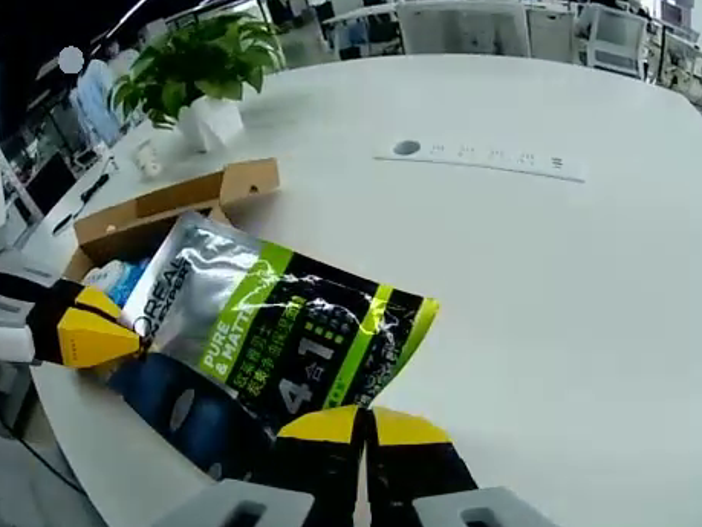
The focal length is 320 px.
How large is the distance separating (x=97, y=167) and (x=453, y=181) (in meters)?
1.537

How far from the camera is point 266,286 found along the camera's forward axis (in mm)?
150

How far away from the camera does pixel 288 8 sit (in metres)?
4.561

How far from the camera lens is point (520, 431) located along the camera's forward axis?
17.5 centimetres

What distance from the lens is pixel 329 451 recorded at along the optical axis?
0.253 feet

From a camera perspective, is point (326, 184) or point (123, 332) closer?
point (123, 332)

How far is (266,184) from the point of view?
1.269ft

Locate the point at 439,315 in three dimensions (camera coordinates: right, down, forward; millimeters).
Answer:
(72, 43, 255)

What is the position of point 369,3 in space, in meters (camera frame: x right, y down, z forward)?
(0.243, -4.049, 3.810)

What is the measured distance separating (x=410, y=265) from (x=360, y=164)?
0.203m

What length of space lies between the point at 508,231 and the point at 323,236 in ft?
0.647

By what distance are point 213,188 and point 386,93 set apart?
40.8 cm

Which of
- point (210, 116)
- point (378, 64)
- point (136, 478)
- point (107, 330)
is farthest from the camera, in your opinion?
point (378, 64)

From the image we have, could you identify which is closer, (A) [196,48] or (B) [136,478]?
(B) [136,478]

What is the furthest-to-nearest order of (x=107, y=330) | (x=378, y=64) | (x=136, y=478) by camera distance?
1. (x=378, y=64)
2. (x=136, y=478)
3. (x=107, y=330)

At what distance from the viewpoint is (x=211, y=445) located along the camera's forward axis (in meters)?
0.126

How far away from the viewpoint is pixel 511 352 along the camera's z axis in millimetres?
216

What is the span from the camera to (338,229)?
0.355m

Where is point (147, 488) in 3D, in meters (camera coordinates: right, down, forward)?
(-0.189, 0.206, 0.197)

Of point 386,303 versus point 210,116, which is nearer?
point 386,303

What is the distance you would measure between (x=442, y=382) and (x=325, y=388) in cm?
12.3

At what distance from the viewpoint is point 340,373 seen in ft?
0.424

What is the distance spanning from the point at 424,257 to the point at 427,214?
6.1 centimetres
